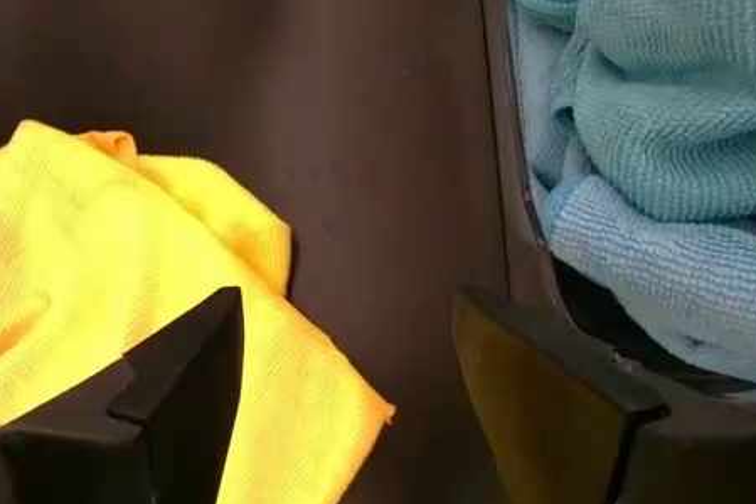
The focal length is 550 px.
- In the gripper's own coordinates, how far up or down is the blue towel at x=716, y=152 from its approach axis? A rough figure will do.
- up: 27 millimeters
- Give me the side offset to the yellow towel at x=68, y=238, measured from the fingertips. A rough figure will do.
- left: 110 millimeters
- Lateral offset, tool tip to the blue towel at x=716, y=152? A rough figure will do.
- right: 92 millimeters
- Along the approach direction, how far is the yellow towel at x=68, y=238 past the fingertips? A rough figure will do.
- 122 millimeters
- Estimate the distance from the camera to the blue towel at x=716, y=152. A rough figure will do.
- 133 millimeters
